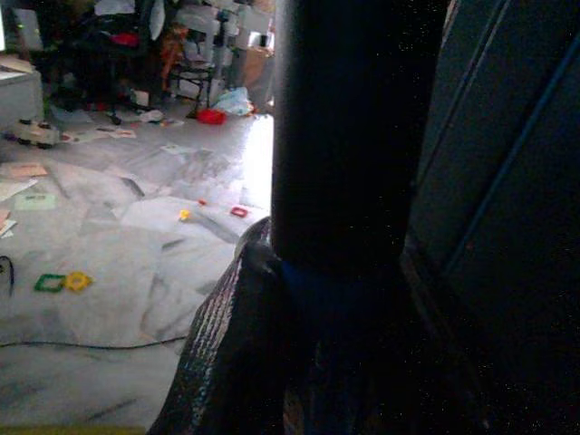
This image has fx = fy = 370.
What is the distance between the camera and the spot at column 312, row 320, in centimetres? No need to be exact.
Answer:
Close to 7 cm.
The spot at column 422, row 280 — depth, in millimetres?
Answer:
63 mm or so.
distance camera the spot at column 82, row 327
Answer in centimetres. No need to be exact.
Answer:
About 96 cm.
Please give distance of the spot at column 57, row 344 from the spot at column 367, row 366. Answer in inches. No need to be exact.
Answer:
Looks like 42 in.
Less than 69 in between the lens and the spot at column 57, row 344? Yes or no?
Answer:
yes
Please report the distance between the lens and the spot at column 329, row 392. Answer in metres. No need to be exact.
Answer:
The camera is 0.07 m from the spot at column 329, row 392.
